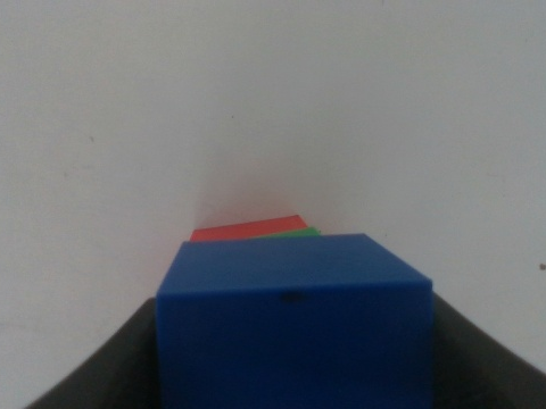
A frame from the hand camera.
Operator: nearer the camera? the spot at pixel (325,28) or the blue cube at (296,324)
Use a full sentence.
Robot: Between the spot at pixel (325,28) and the blue cube at (296,324), the lens is nearest to the blue cube at (296,324).
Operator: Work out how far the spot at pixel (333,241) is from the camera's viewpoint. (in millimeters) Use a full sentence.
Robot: The spot at pixel (333,241) lies at roughly 174 mm from the camera.
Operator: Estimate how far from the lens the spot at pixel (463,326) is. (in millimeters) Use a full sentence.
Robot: From the viewpoint of this photo, the spot at pixel (463,326) is 97 mm away.
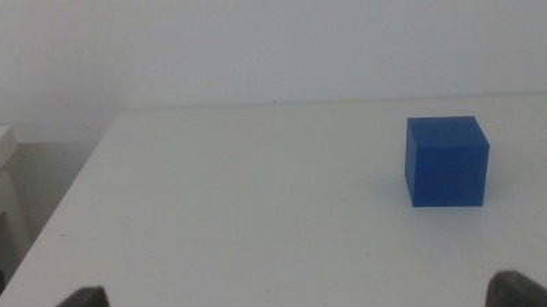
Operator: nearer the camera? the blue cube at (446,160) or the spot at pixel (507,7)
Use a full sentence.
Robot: Between the blue cube at (446,160) and the spot at pixel (507,7), the lens is nearest to the blue cube at (446,160).
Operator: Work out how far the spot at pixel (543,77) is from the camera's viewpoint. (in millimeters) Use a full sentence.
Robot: The spot at pixel (543,77) lies at roughly 624 mm from the camera.
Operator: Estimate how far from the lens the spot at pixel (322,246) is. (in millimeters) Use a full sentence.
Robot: From the viewpoint of this photo, the spot at pixel (322,246) is 423 mm away.
